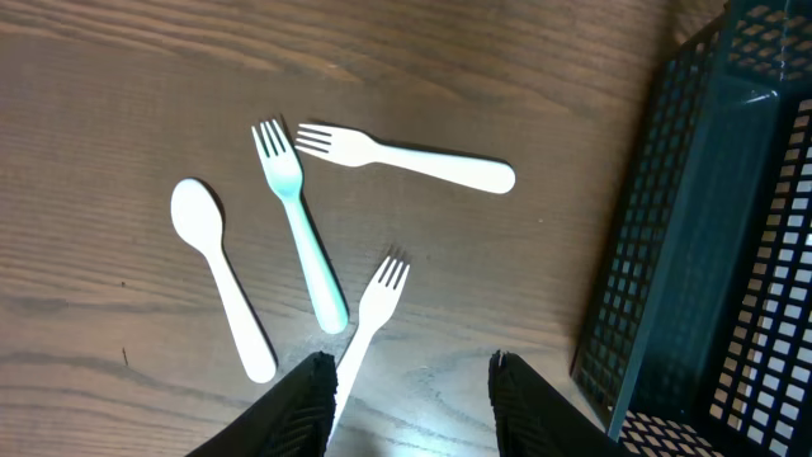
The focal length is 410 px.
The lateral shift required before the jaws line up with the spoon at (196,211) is sixteen centimetres to the left.
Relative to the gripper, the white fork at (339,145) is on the left.
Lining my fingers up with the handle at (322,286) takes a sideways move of six centimetres to the left.
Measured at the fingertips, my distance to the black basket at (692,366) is thirty-three centimetres.
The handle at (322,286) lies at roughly thirty centimetres from the camera.
